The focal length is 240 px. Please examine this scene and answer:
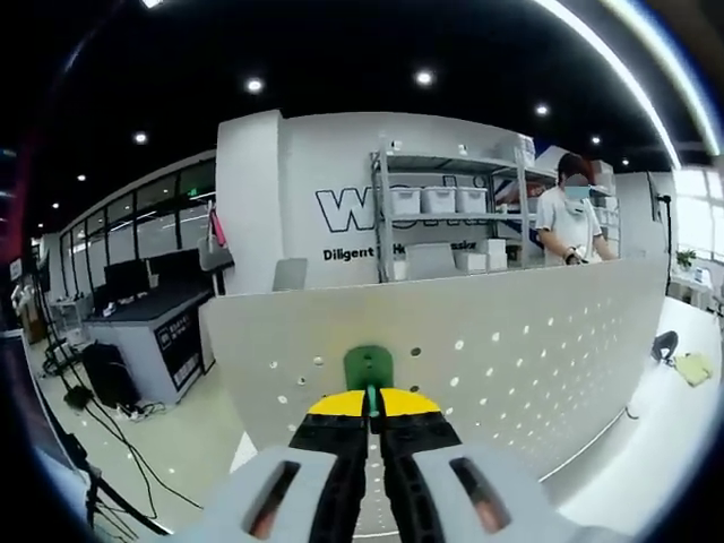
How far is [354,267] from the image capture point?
8.418 ft

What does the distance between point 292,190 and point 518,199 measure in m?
2.78

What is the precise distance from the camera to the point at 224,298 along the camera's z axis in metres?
0.11

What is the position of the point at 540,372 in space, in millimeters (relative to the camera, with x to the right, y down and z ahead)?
(135, 75, 141)

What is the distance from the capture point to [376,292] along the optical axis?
114 millimetres

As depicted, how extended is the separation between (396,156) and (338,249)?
3.707ft

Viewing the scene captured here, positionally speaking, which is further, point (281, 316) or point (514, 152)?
point (514, 152)

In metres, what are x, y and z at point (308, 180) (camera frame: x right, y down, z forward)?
(-0.634, -1.028, 2.344)

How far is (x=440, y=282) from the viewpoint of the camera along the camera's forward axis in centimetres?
11.7

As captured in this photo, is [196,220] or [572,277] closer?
[572,277]

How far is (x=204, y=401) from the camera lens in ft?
4.66

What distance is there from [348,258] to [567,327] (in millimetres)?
2444

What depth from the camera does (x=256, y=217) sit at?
82.20 inches

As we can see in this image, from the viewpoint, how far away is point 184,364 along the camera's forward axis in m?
1.51

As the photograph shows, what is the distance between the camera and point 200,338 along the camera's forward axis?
5.735 feet

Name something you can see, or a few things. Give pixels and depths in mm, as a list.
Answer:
- green hook (370, 367): 118 mm

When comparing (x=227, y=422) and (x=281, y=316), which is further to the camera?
(x=227, y=422)

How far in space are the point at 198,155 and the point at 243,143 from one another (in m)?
1.25
